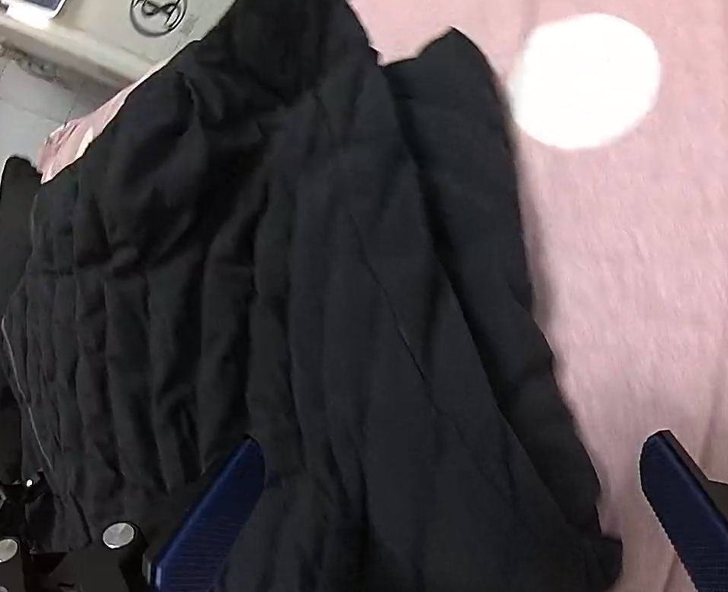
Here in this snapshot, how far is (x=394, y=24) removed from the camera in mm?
237

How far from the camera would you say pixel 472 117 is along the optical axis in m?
0.18

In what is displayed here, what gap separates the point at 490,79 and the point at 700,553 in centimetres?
19.0

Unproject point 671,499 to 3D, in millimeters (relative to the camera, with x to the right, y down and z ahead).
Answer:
(67, 47, 82)

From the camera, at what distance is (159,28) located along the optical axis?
3.121 ft

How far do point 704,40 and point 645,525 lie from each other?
18.6 cm

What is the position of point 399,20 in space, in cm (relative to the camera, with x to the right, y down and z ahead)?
(1.4, -15.7, 23.5)

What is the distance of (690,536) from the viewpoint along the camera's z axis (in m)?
0.07

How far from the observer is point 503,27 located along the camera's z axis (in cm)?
18.9

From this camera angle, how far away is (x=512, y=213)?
0.542ft

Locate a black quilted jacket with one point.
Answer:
(314, 296)

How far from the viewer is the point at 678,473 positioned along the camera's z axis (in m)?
0.08

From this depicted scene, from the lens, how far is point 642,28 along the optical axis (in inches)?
5.76

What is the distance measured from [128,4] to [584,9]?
3.698 ft

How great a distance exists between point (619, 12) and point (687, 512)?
0.19 meters
